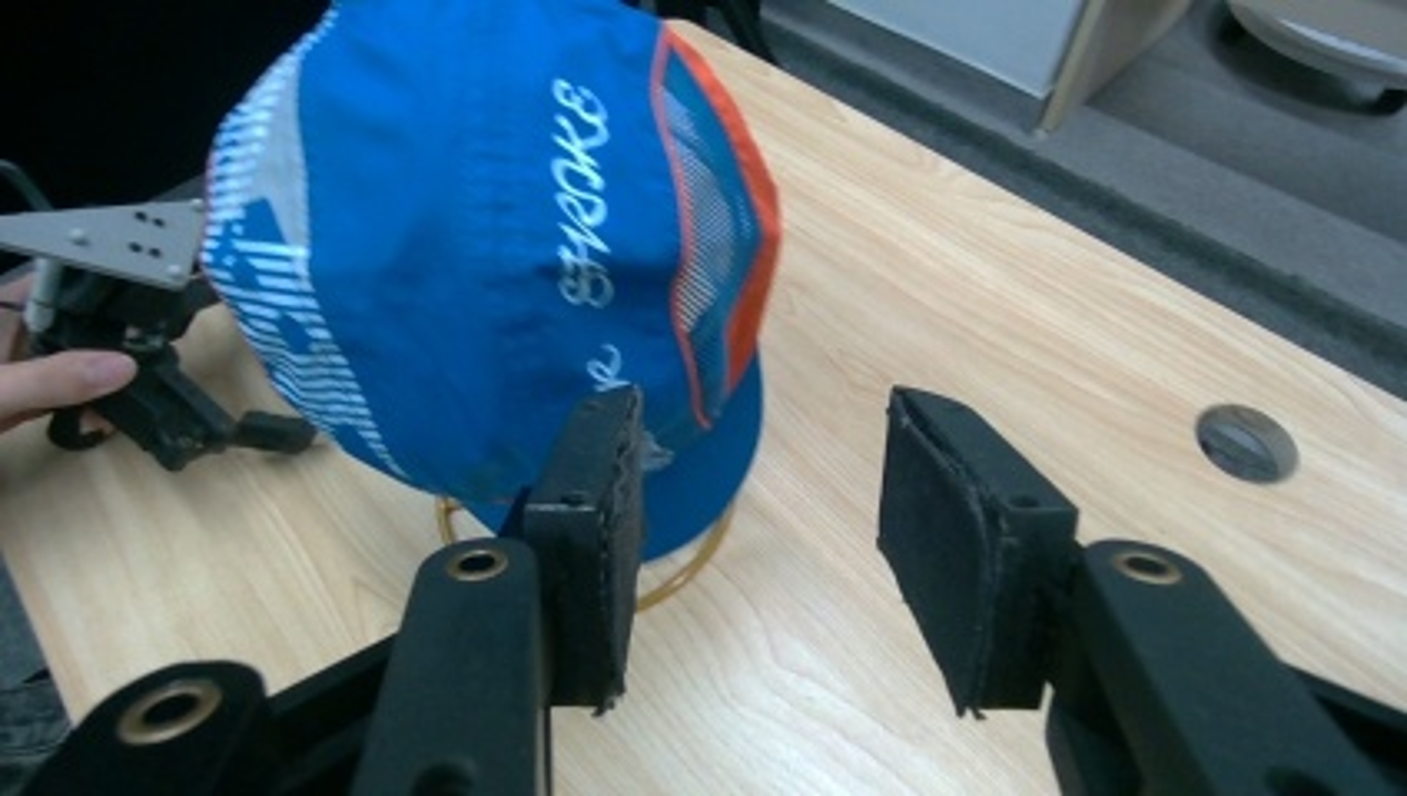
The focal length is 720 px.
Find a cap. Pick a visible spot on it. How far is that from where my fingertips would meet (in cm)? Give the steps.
Where the fingertips would meet: at (759, 439), depth ≈ 11.2 cm
Cap: at (482, 250), depth ≈ 16.3 cm
Ahead = object depth - fingertip depth = 16.3 - 11.2 = 5.1 cm
Right of the fingertips ≈ -5.9 cm
Down from the fingertips ≈ -4.0 cm
Straight-line distance = √(ahead² + right² + down²) = √(5.1² + (-5.9)² + (-4.0)²) = 8.8 cm
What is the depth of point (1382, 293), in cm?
119.6
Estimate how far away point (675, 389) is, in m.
0.209
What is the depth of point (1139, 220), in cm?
132.0
